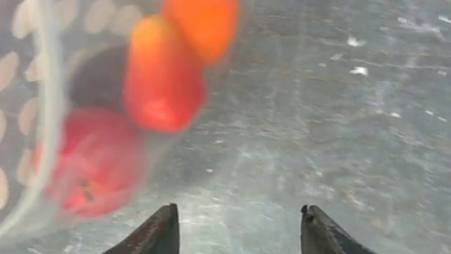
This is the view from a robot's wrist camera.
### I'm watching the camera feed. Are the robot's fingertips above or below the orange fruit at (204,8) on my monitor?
Below.

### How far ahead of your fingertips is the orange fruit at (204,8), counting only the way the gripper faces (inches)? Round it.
Roughly 9 inches.

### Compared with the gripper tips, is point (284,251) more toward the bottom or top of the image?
Bottom.

